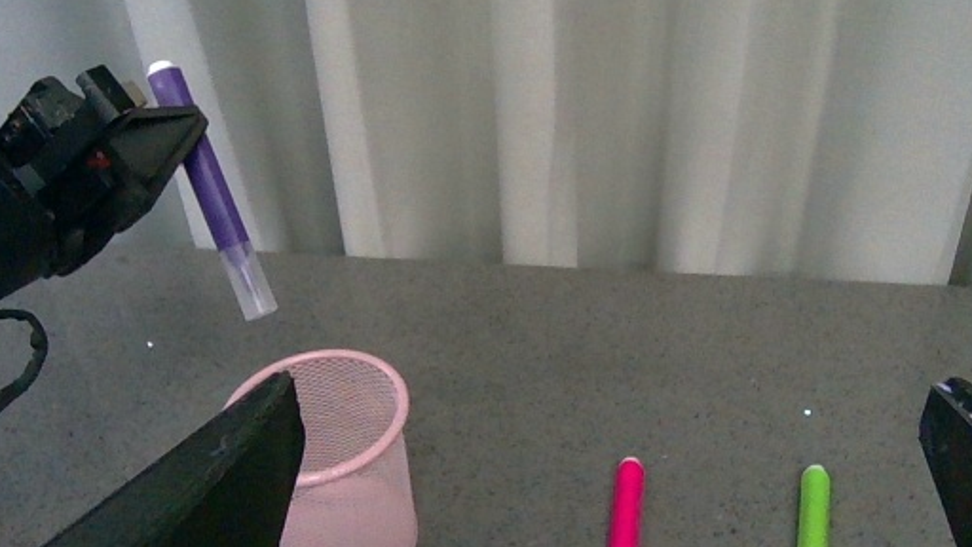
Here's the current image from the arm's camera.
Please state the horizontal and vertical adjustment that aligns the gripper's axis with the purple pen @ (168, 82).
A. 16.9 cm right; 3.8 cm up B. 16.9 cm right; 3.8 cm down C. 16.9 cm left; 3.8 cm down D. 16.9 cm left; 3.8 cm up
C
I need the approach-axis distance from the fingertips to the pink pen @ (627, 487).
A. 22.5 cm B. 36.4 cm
A
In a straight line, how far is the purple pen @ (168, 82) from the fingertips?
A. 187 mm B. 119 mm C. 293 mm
C
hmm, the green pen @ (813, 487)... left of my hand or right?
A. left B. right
B
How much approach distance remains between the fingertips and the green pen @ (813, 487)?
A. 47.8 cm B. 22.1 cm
B
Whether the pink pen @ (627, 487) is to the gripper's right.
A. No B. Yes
B
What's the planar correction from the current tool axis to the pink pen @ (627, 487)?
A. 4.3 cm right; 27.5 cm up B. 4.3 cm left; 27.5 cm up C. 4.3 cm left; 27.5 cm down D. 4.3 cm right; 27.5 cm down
D
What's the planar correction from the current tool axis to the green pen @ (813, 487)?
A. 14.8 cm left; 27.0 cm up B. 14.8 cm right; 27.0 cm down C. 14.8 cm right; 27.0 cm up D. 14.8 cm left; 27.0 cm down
B
